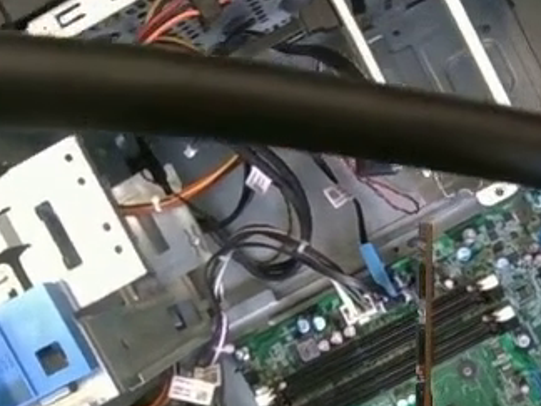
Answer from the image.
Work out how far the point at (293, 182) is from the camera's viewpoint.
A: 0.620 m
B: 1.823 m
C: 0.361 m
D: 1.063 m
C
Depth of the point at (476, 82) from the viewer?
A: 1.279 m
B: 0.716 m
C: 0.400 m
C
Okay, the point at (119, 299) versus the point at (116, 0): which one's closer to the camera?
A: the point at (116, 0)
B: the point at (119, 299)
A
